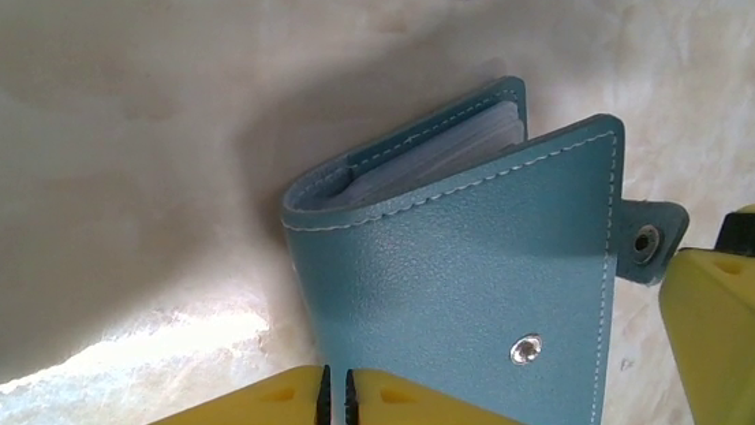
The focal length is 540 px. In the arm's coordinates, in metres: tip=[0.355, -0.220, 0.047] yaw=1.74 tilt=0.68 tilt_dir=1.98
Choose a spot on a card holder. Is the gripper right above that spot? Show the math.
Card holder: at (467, 282)
Going straight down, the gripper lands at: (248, 318)
Gap right in the image ≈ 0.035 m
Gap up in the image ≈ 0.011 m
Image right, in the arm's axes = (cos(yaw), sin(yaw)) = (cos(1.74), sin(1.74)) = (-0.168, 0.986)
Image up, in the arm's axes = (-sin(yaw), cos(yaw)) = (-0.986, -0.168)
Move = gap right * image right + gap up * image up = 0.035 * (-0.168, 0.986) + 0.011 * (-0.986, -0.168) = (-0.017, 0.033) m
New position = tip + move = (0.355, -0.220) + (-0.017, 0.033) = (0.338, -0.187) m
Distance to move = sqrt((-0.017)^2 + 0.033^2) = 0.037 m
Lined up (within 0.02 m)? 0.037 >= 0.02, so no
